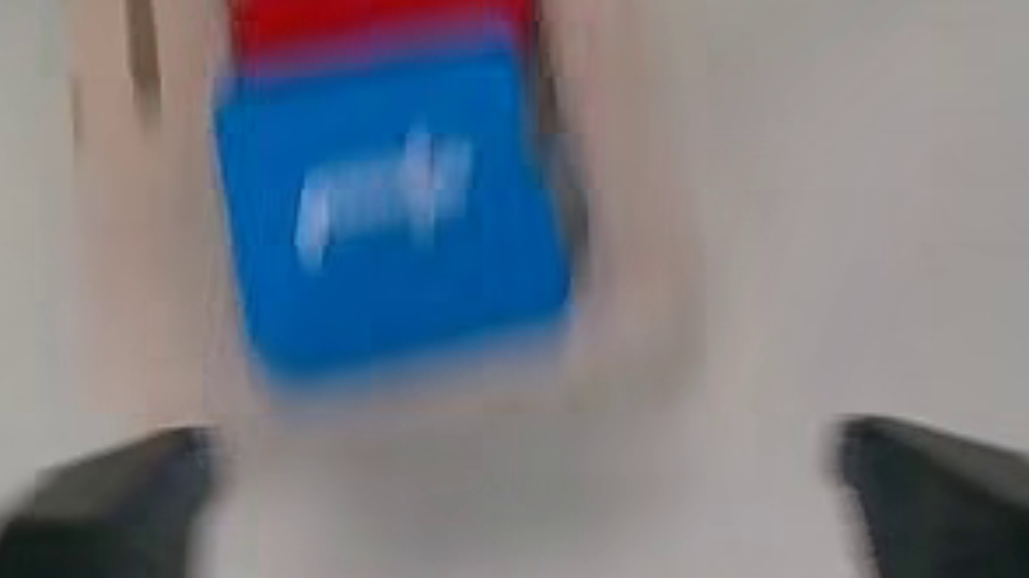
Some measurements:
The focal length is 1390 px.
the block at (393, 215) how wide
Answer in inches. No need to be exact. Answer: 1 in
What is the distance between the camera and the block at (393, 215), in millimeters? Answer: 121 mm
